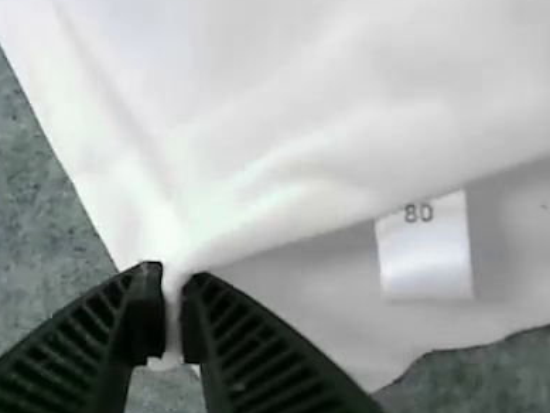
The real width of the small white size label is roughly 1.5 cm.
From where the picture was taken, the small white size label is about 11.5 cm away.
